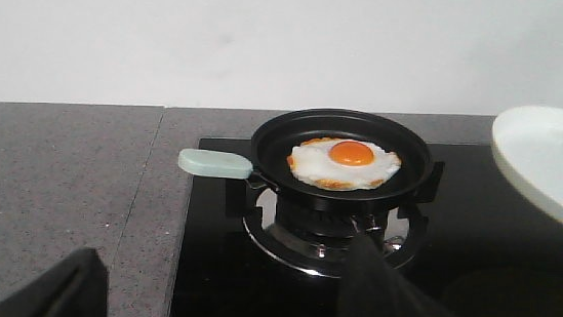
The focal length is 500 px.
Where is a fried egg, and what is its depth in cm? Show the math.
Position in the image: (344, 162)
Edges: (288, 164), (400, 164)
Size in pixels = 400 − 288 = 112 px
Physical size ≈ 10.4 cm
Depth = focal length × physical size / size in pixels = 500 × 10.4 / 112 = 46.4 cm
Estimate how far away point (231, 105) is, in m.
0.75
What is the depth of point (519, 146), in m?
0.41
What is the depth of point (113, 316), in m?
0.41
